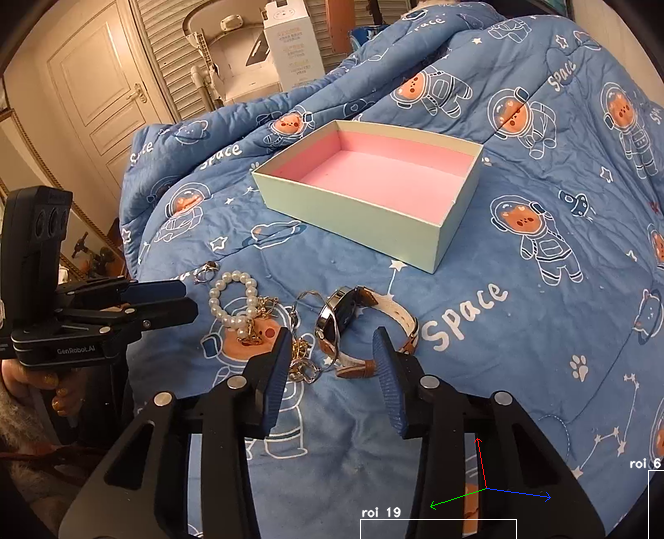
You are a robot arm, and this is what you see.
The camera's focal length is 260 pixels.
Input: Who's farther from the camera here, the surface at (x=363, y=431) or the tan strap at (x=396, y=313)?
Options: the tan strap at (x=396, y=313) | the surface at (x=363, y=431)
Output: the tan strap at (x=396, y=313)
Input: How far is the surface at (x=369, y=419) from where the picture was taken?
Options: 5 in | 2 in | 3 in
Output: 5 in
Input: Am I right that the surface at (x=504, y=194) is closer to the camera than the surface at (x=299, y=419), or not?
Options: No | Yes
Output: No
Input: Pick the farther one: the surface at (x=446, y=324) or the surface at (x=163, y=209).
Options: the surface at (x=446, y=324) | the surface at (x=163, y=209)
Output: the surface at (x=163, y=209)
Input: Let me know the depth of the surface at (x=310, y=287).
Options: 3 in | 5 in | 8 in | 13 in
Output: 8 in
